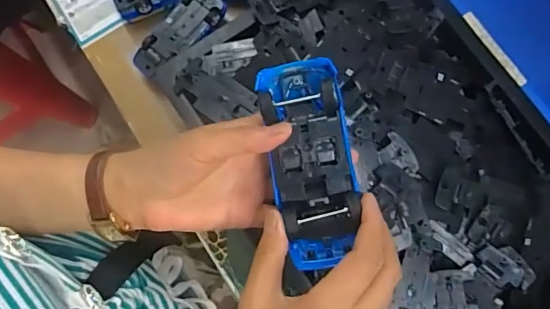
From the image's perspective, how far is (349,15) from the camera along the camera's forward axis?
509mm

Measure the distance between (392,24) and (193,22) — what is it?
0.789 ft

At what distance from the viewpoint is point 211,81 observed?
0.510 meters

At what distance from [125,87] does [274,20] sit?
8.94 inches

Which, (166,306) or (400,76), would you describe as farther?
(400,76)

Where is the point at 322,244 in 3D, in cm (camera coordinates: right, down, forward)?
(3.2, 6.1, 32.5)

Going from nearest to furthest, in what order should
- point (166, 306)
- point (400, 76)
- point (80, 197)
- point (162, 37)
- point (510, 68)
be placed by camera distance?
1. point (80, 197)
2. point (166, 306)
3. point (400, 76)
4. point (510, 68)
5. point (162, 37)

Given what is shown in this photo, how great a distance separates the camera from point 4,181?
0.312 meters

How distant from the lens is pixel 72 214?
315 mm

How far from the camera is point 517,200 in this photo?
50.1cm

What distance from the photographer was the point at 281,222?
0.298 m

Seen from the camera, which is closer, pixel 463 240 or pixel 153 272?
pixel 153 272

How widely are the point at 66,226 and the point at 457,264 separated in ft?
1.266

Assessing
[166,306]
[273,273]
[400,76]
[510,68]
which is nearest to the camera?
[273,273]

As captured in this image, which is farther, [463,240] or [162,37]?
[162,37]

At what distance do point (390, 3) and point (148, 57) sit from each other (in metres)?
0.293

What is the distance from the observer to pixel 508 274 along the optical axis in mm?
477

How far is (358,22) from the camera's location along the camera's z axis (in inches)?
19.90

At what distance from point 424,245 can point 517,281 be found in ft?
0.309

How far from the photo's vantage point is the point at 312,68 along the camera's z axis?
0.320 metres

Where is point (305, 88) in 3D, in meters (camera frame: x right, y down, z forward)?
(0.020, -0.044, 0.326)

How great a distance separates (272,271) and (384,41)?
0.305 metres

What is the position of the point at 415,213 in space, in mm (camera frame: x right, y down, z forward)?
(140, 58, 479)
